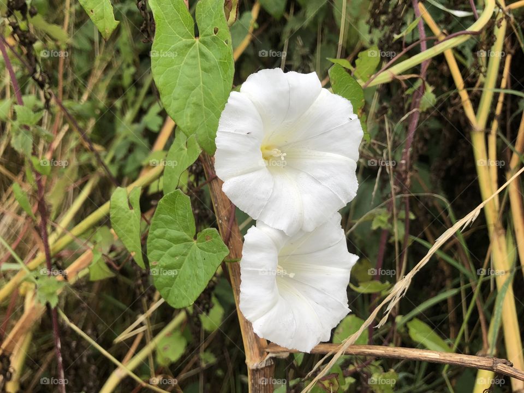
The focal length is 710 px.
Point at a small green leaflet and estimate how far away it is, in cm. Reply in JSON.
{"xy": [181, 251], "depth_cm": 28.7}
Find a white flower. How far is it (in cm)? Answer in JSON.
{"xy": [287, 150], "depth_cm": 30.0}
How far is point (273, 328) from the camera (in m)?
0.270
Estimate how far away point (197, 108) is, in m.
0.274
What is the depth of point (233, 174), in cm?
26.5
